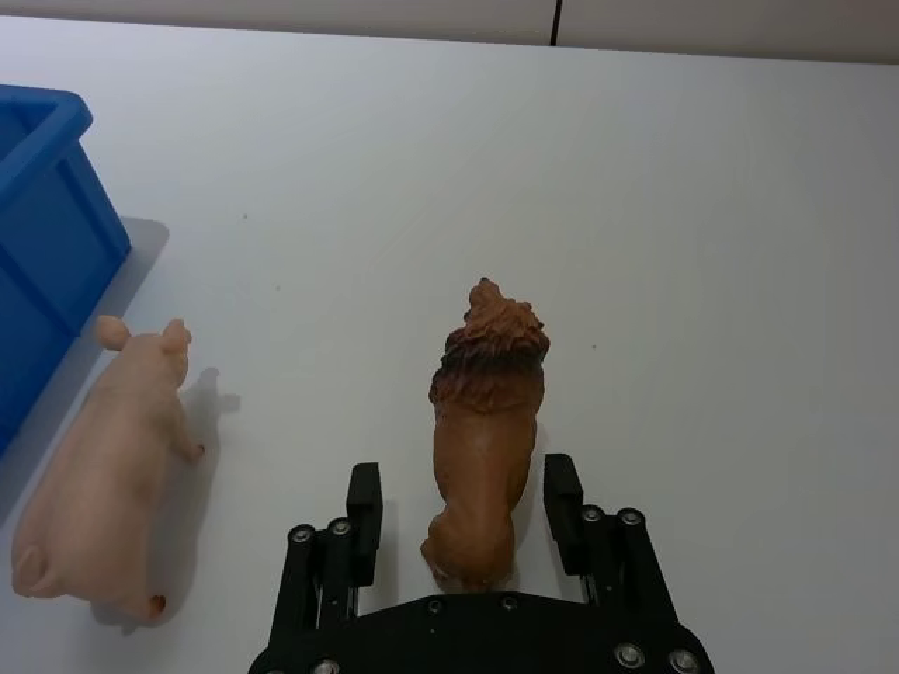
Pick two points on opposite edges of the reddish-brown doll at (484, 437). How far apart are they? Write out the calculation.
Actual span ~ 3.2 cm
Edge pixels: (435, 429), (535, 447)
Span in the image = sqrt((535 - 435)**2 + (447 - 429)**2) = 102 px
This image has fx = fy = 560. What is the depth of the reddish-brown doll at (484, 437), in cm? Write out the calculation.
Depth = focal length * actual span / span in the image = 560 * 3.2 / 102 = 17.6 cm
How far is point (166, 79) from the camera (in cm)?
37.4
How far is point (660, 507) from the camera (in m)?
0.194
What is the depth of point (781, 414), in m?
0.220
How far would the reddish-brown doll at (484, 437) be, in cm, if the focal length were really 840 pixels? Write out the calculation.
Depth = focal length * actual span / span in the image = 840 * 3.2 / 102 = 26.4 cm
